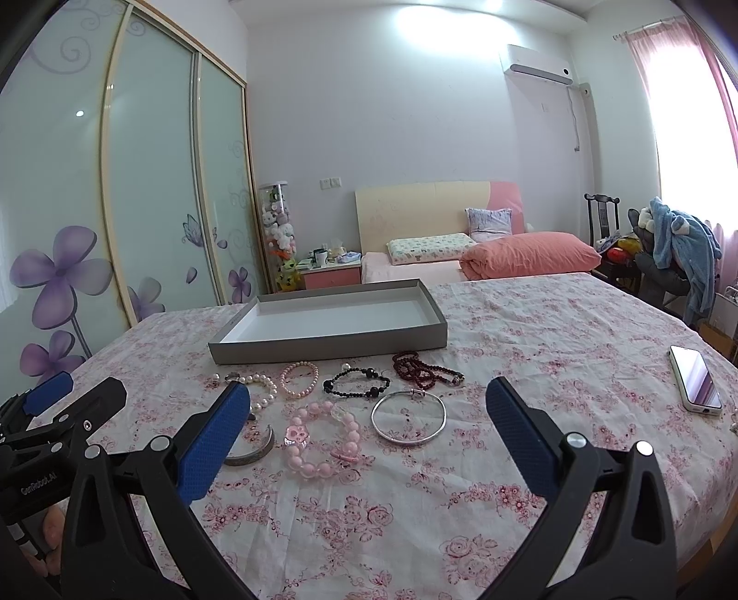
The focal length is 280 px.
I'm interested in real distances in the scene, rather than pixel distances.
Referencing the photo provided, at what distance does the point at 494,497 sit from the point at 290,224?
7.640ft

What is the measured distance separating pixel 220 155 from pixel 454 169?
1896mm

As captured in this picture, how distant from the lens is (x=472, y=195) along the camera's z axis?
2216mm

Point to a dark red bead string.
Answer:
(424,369)

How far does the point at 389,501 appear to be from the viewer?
161 millimetres

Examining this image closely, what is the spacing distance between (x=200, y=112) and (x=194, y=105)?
78mm

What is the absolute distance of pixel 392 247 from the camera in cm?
209.8

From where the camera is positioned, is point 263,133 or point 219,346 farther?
point 263,133

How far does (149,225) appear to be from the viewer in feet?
3.307

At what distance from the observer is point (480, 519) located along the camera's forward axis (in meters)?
0.134

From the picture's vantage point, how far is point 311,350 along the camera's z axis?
349 mm

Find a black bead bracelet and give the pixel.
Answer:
[357, 385]

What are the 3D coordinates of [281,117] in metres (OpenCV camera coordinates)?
(-0.762, -1.595, 2.041)

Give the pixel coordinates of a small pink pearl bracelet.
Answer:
[300,378]

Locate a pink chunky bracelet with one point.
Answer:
(323, 438)

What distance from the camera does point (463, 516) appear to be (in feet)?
0.458

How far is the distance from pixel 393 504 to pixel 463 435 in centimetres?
8.6

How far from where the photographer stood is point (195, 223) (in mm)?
1416

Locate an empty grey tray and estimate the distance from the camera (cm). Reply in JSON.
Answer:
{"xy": [323, 347], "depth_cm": 34.7}

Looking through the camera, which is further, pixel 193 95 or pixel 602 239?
pixel 602 239

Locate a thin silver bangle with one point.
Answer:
[408, 417]

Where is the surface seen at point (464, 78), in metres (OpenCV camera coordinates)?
(0.875, -2.020, 1.912)

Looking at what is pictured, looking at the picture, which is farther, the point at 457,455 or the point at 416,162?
the point at 416,162
